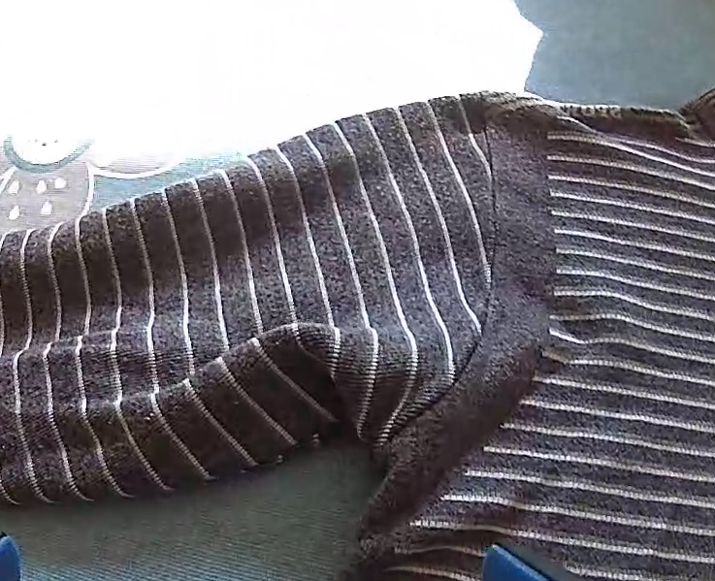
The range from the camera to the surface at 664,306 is 29.4 cm.
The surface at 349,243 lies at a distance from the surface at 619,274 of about 11.9 cm.
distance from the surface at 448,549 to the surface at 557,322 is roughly 10.6 cm
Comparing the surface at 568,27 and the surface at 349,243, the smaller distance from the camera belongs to the surface at 349,243.
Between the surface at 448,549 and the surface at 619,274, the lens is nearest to the surface at 448,549.
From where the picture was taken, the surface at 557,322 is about 29.1 cm away.
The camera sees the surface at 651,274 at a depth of 30.4 cm.
